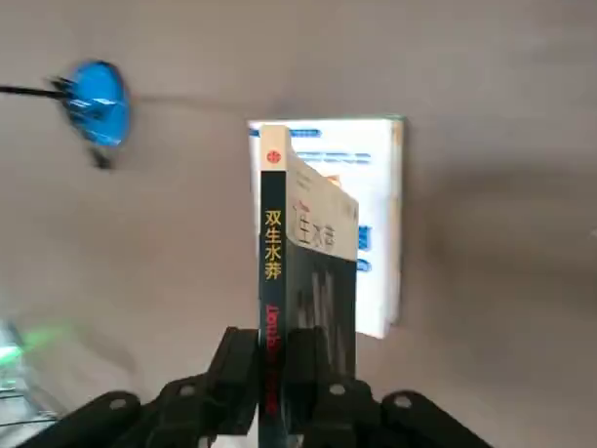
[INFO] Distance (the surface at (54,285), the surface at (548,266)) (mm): 1021
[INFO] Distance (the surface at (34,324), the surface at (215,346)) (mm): 707
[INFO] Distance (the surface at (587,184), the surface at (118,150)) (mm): 671
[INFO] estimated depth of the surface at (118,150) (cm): 66.4
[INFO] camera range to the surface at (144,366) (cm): 79.9
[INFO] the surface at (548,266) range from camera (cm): 36.7
